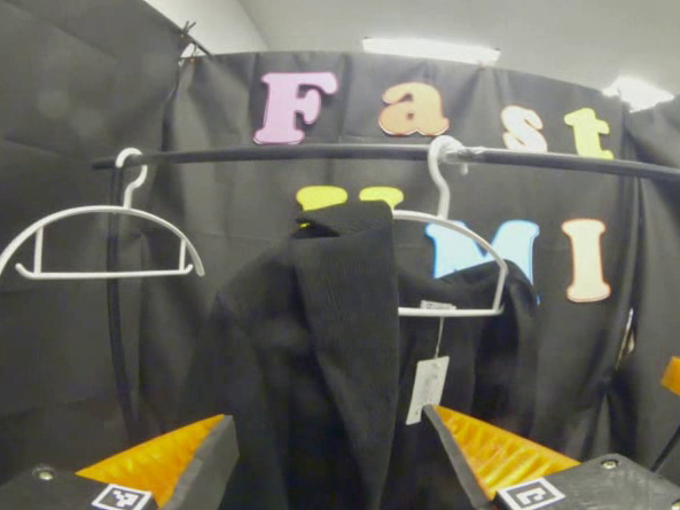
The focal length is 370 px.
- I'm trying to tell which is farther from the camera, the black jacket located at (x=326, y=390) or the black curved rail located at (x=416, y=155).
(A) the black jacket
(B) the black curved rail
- (B)
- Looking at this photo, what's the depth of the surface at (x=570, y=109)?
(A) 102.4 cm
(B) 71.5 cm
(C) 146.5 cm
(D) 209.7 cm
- (A)
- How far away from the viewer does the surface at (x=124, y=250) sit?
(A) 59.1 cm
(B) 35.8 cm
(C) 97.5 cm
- (C)
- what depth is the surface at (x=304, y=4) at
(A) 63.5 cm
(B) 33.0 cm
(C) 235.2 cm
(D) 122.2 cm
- (C)
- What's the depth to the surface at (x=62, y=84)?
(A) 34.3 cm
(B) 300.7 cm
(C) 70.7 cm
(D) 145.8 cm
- (C)
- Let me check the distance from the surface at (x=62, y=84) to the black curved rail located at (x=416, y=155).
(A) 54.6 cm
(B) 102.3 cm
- (B)
